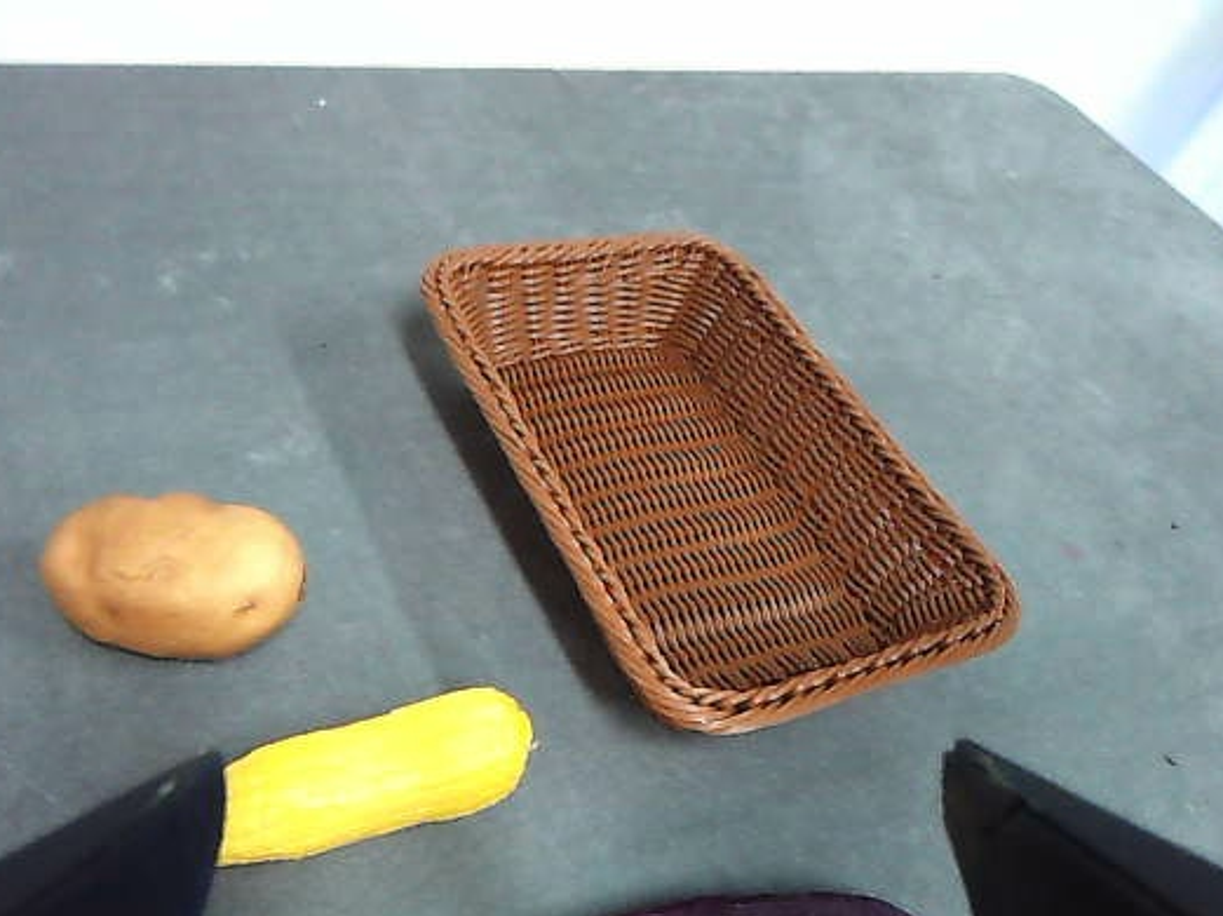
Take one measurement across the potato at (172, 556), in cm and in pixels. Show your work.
Physical size: about 6.1 cm
Edge pixels: (172, 494), (172, 656)
Apparent size = 656 - 494 = 162 px
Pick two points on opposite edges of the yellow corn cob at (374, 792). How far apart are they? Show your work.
Physical size: about 4.0 cm
Edge pixels: (357, 723), (385, 833)
Apparent size = sqrt((385 - 357)^2 + (833 - 723)^2) = 114 px
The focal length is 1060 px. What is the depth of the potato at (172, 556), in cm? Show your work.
Depth = focal length * physical size / apparent size = 1060 * 6.1 / 162 = 39.9 cm
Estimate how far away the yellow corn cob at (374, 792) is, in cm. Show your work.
Depth = focal length * physical size / apparent size = 1060 * 4.0 / 114 = 37.2 cm
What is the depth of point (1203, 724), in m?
0.549
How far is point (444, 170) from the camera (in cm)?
70.0
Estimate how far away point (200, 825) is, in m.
0.120
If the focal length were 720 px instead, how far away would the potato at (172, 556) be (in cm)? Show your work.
Depth = focal length * physical size / apparent size = 720 * 6.1 / 162 = 27.1 cm
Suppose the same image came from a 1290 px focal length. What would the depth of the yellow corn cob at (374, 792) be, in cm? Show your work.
Depth = focal length * physical size / apparent size = 1290 * 4.0 / 114 = 45.3 cm
